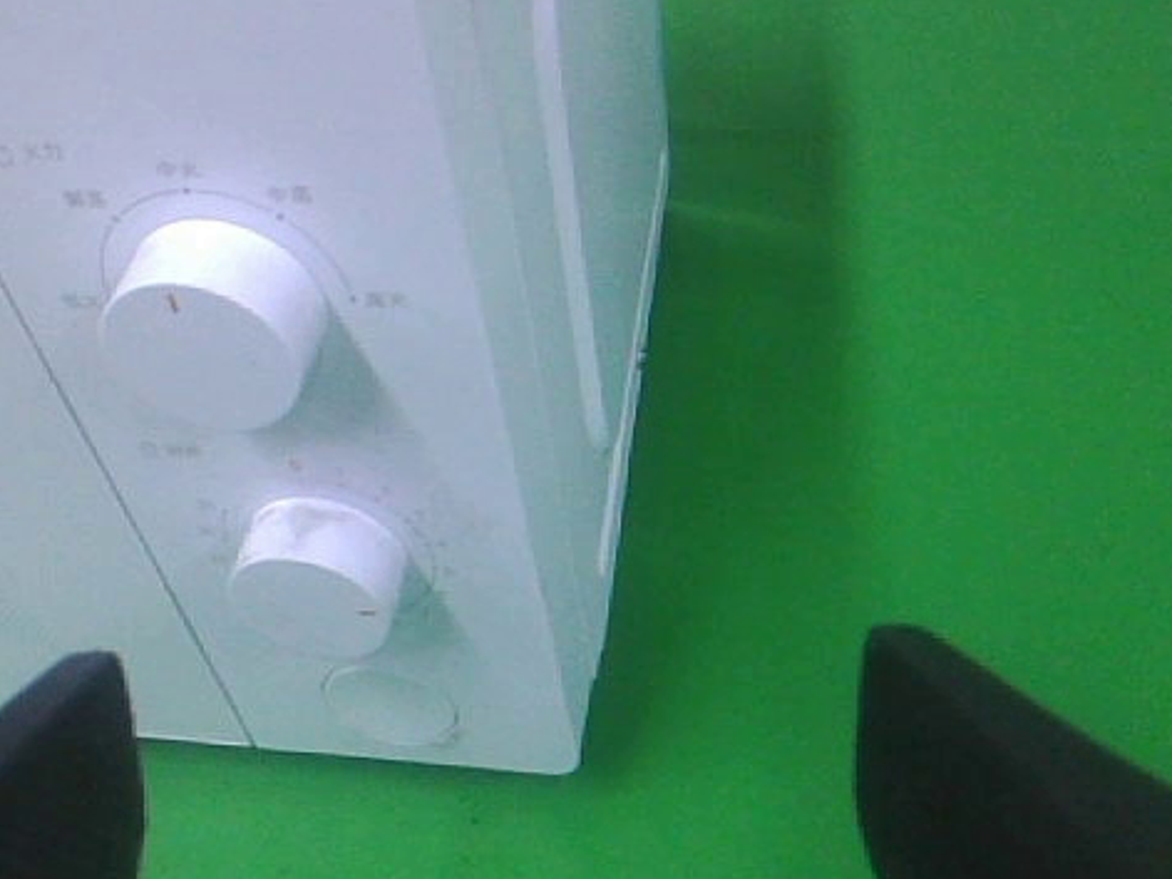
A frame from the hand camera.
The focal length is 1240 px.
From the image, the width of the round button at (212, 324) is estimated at 3.4 cm.
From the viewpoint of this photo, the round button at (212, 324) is 20.7 cm away.
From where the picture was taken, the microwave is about 21.1 cm away.
